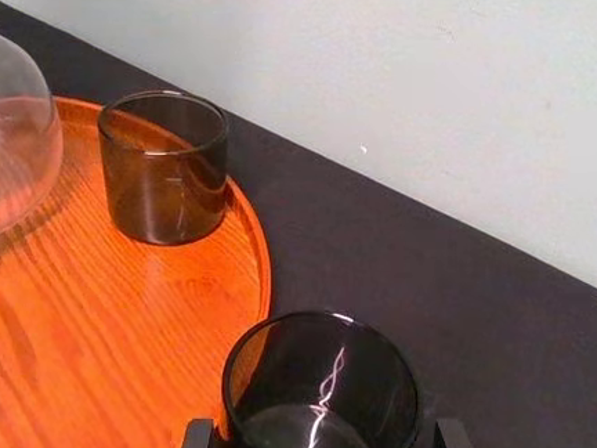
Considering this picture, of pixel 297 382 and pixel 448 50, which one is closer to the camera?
pixel 297 382

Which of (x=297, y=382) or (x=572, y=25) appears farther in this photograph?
(x=572, y=25)

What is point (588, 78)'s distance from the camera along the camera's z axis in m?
0.287

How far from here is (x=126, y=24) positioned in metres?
0.479

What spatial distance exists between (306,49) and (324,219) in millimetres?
124

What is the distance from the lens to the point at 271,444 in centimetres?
21.2

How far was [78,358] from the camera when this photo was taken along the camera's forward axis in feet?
0.758

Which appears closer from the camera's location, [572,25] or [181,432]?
[181,432]

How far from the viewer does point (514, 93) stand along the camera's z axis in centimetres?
31.2

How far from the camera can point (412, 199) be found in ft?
1.211

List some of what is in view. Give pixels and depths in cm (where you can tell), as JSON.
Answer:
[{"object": "table", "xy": [524, 346], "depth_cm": 27.3}, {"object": "squat smoky glass", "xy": [322, 401]}]

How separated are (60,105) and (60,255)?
14.4 centimetres

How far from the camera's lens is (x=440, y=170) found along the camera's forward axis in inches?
14.14

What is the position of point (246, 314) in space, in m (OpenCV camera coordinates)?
(-0.025, 0.044, 0.262)

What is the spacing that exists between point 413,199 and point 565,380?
15.5 centimetres

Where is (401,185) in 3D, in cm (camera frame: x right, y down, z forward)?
(7.2, -2.6, 38.2)

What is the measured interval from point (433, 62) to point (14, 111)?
0.757ft

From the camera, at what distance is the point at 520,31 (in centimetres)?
29.8
